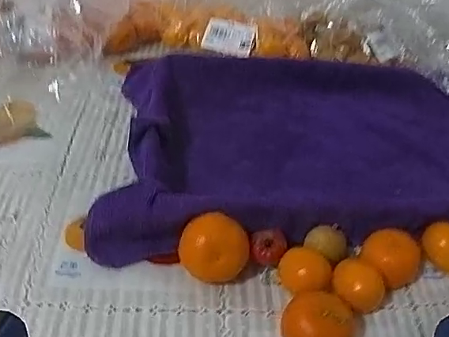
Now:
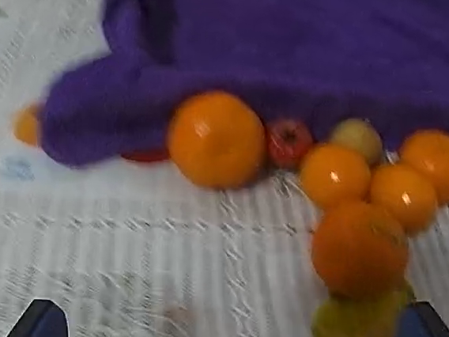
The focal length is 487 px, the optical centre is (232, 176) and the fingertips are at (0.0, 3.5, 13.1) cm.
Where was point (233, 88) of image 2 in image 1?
[227, 209]
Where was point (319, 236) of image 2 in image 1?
[284, 318]
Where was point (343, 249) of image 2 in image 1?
[300, 328]
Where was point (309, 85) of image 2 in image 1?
[292, 198]
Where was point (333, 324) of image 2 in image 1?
out of view
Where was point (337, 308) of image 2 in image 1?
out of view
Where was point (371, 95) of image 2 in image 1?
[336, 205]
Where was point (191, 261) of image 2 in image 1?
[194, 335]
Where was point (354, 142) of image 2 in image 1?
[321, 244]
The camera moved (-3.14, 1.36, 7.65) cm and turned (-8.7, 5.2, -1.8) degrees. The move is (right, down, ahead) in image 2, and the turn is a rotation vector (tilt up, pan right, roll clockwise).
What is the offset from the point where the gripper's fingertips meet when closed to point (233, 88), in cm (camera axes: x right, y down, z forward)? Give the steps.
Match in image 1: (227, 209)
Lens distortion: small
With the camera's turn undone = (227, 209) rotated by (8.7, -5.2, 1.8) degrees = (183, 134)
Shift in x = 183 - 233 = -50 px
Pixels from centre = 183 - 232 = -49 px
Depth = (focal length · move right - pixels from centre · move ahead) / shift = (487 · (-3.14) - (-49) · 7.65) / (-50) = (-1529.18 - (-374.85)) / (-50) = -1154.33 / (-50) = 23.1 cm
Right of the camera = (x - centre x) · depth / focal length = (233 - 232) · 23.1 / 487 = 0.0 cm
Down from the camera = (y - centre y) · depth / focal length = (88 - 176) · 23.1 / 487 = -4.2 cm
Offset = (right, down, depth) - fingertips = (0.0, -4.2, 23.1) - (0.0, 3.5, 13.1) = (0.0, -7.7, 10.0) cm
Between the fingers? no
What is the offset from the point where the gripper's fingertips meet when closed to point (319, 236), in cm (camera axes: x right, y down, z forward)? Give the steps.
Match in image 1: (284, 318)
Lens distortion: small
With the camera's turn undone = (284, 318) rotated by (8.7, -5.2, 1.8) degrees = (235, 241)
Shift in x = 235 - 319 = -84 px
Pixels from centre = 235 - 232 = 3 px
Depth = (focal length · move right - pixels from centre · move ahead) / shift = (487 · (-3.14) - 3 · 7.65) / (-84) = (-1529.18 - 22.95) / (-84) = -1552.13 / (-84) = 18.5 cm
Right of the camera = (x - centre x) · depth / focal length = (319 - 232) · 18.5 / 487 = 3.3 cm
Down from the camera = (y - centre y) · depth / focal length = (236 - 176) · 18.5 / 487 = 2.3 cm
Offset = (right, down, depth) - fingertips = (3.3, 2.3, 18.5) - (0.0, 3.5, 13.1) = (3.3, -1.2, 5.4) cm
Between the fingers? no
